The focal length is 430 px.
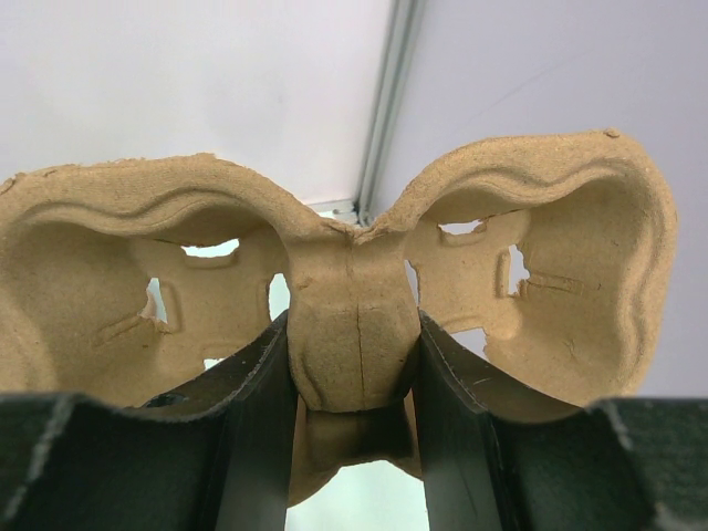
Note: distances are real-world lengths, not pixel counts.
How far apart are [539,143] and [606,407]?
0.10m

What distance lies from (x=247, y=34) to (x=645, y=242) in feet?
1.71

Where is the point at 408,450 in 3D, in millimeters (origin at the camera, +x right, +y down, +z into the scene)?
(15, 55, 130)

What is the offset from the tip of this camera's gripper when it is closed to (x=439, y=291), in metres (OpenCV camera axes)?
(0.031, -0.008, 0.010)

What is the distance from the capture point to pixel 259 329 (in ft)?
0.52

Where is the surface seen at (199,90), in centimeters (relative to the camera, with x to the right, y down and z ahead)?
(-20.7, -23.2, 55.8)

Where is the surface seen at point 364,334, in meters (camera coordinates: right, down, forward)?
(0.001, 0.018, 0.116)

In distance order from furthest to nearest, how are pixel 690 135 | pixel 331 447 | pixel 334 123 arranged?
pixel 334 123 → pixel 690 135 → pixel 331 447

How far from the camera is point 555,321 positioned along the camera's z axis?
166mm

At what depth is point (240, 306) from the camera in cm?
15.5

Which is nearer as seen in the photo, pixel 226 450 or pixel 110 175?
pixel 226 450

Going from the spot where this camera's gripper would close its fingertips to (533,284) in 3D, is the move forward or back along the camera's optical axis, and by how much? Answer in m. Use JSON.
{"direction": "forward", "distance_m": 0.021}

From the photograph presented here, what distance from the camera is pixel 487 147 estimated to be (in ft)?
0.37

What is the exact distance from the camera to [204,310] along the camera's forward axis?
0.16m

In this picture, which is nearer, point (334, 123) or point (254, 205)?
point (254, 205)

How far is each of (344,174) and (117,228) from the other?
0.67 m

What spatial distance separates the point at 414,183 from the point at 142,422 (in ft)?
0.28

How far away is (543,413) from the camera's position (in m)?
0.07

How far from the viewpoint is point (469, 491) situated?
0.224 ft

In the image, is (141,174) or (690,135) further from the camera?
(690,135)

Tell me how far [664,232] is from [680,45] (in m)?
0.20

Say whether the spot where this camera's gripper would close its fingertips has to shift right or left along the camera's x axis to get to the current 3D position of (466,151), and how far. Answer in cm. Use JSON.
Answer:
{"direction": "right", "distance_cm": 2.9}

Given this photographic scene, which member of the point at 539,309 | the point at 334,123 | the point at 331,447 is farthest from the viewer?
the point at 334,123

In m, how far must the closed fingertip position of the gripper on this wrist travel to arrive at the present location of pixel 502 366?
0.07

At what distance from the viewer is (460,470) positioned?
0.07 metres

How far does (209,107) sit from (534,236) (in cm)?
53.8

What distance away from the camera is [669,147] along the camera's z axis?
269 mm
